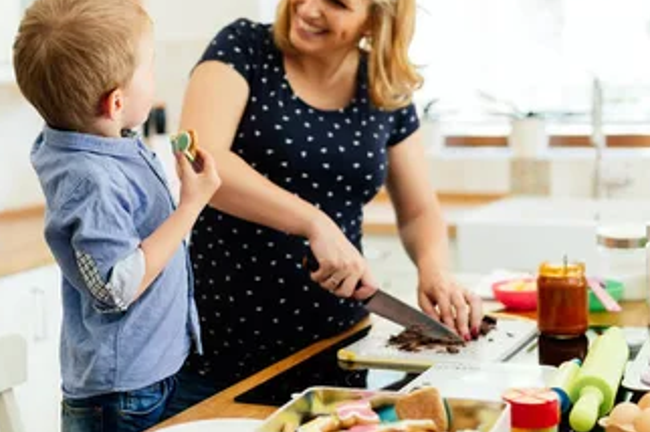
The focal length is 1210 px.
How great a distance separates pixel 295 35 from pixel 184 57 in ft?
7.52

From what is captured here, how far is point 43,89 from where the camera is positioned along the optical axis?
1.52m

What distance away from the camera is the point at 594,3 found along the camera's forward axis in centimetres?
386

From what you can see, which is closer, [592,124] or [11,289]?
[11,289]

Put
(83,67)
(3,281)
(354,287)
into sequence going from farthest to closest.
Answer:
1. (3,281)
2. (354,287)
3. (83,67)

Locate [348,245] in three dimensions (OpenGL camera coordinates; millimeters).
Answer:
(35, -44, -1834)

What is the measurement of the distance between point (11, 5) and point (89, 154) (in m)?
1.85

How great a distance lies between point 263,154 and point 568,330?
57 centimetres

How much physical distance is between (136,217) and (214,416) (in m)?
0.29

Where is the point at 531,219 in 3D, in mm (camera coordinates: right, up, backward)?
(594, -8, -3476)

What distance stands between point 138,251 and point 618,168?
2.50 meters

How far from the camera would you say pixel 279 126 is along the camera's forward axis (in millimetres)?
1983

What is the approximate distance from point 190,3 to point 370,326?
238 cm

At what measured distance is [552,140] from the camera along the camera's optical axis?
3.98m

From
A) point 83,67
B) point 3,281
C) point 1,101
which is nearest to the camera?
point 83,67

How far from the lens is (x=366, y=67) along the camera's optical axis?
6.86 ft

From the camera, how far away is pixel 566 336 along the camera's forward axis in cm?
180

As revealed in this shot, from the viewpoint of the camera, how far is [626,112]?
3887 mm

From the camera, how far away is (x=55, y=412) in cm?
314

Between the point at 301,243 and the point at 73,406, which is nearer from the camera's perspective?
the point at 73,406

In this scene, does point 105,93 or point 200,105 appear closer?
point 105,93

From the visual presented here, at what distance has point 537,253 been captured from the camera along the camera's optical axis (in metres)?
3.27

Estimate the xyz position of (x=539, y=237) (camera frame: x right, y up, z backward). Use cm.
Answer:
(58, -6, -327)
